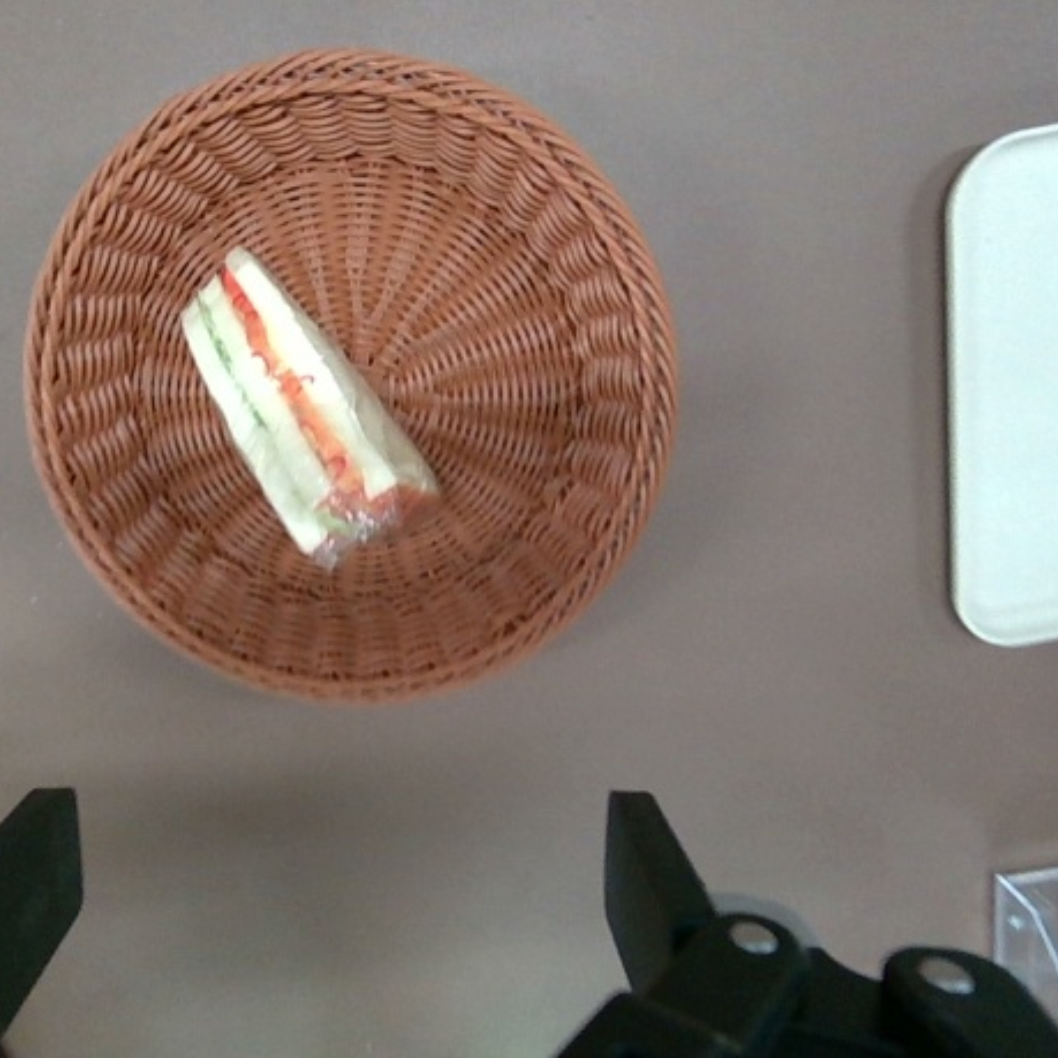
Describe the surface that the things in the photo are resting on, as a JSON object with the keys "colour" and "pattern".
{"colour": "greyish brown", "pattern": "plain"}

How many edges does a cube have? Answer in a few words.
Twelve edges.

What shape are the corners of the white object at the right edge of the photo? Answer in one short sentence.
Its visible corners are rounded.

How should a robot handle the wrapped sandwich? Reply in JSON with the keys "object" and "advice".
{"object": "wrapped sandwich", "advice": "Grip it gently across its narrow side so that the soft bread isn't crushed and the wrap isn't torn."}

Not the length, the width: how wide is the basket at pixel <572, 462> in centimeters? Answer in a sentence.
The breadth of the basket at pixel <572, 462> is about 28.9cm.

